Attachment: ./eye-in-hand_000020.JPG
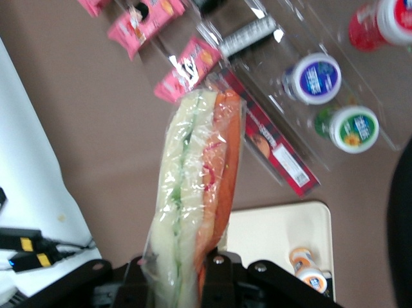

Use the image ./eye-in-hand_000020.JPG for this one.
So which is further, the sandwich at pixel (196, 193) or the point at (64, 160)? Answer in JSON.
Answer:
{"estimate": "point at (64, 160)"}
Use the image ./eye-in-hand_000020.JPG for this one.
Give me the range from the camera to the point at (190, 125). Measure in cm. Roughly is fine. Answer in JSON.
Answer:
{"estimate_cm": 16}
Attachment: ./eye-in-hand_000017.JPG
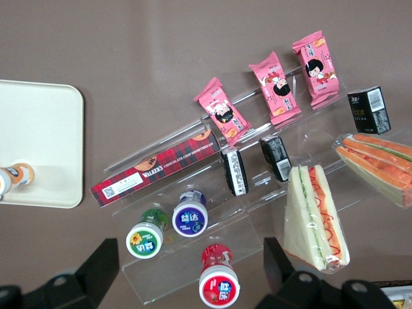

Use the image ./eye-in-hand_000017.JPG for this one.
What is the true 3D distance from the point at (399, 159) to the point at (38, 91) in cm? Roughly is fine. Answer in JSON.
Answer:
{"estimate_cm": 65}
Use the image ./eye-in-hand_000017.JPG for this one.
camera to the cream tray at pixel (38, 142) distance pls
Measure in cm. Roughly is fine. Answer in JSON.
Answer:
{"estimate_cm": 53}
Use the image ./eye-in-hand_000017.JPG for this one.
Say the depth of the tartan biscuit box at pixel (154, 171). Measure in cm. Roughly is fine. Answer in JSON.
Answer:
{"estimate_cm": 43}
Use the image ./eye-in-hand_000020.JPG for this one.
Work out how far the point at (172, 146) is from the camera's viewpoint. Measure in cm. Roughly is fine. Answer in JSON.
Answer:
{"estimate_cm": 16}
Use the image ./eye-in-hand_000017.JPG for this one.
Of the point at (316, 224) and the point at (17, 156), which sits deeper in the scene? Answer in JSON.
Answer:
{"estimate": "point at (17, 156)"}
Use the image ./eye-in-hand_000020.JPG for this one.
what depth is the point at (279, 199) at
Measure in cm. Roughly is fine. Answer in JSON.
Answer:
{"estimate_cm": 52}
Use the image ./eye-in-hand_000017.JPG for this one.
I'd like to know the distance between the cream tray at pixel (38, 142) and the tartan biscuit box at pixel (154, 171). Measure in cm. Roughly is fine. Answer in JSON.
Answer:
{"estimate_cm": 30}
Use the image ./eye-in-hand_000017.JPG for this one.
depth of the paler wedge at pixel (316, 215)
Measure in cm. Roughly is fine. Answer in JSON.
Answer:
{"estimate_cm": 34}
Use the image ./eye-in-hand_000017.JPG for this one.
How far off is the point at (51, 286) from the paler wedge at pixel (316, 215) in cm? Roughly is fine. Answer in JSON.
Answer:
{"estimate_cm": 32}
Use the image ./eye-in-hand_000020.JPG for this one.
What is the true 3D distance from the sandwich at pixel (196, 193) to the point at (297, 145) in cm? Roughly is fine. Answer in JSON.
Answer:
{"estimate_cm": 38}
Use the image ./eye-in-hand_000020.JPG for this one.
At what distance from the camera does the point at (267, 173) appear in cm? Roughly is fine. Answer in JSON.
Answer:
{"estimate_cm": 51}
